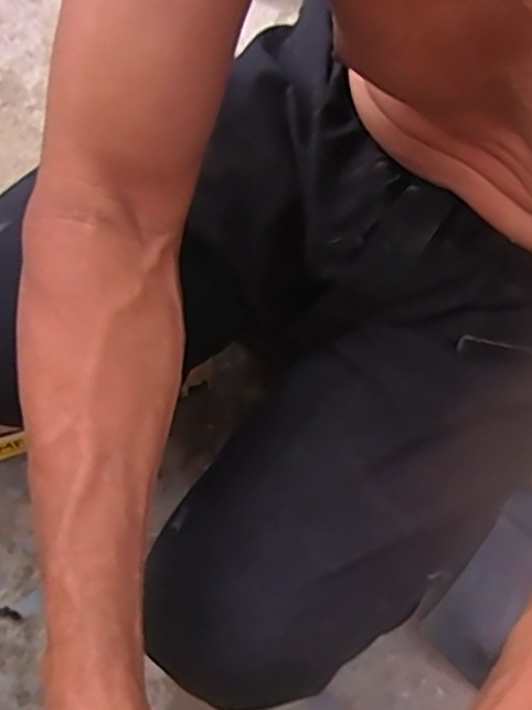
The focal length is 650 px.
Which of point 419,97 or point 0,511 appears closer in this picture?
point 419,97

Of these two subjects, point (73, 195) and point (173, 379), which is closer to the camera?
point (73, 195)

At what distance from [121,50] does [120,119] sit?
2.9 centimetres

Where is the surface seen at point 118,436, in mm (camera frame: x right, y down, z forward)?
(-72, 40, 318)

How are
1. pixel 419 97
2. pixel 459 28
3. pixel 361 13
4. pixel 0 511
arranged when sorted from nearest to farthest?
pixel 459 28, pixel 361 13, pixel 419 97, pixel 0 511

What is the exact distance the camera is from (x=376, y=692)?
653 mm

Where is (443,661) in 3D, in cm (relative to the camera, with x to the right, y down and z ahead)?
(18.0, 31.2, 66.2)

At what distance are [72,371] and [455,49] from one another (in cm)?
22.1

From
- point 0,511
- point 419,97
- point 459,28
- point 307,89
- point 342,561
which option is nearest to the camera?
point 459,28

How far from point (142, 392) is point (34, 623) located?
0.444 metres

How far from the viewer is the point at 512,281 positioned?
41.9cm

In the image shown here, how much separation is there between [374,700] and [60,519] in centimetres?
48.4

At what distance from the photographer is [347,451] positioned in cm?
42.0

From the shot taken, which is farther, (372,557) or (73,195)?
(372,557)

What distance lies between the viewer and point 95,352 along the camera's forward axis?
31.1 cm

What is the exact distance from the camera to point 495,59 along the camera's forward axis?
0.869 feet

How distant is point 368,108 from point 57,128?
0.208 m

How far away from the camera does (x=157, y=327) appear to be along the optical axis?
338 millimetres

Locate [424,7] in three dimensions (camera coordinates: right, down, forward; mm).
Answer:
(63, -139, 264)

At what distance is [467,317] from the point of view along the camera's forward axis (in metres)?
0.426

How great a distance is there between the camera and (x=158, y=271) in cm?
34.0

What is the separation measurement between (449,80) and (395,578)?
0.288m

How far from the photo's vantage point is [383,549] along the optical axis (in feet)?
1.321
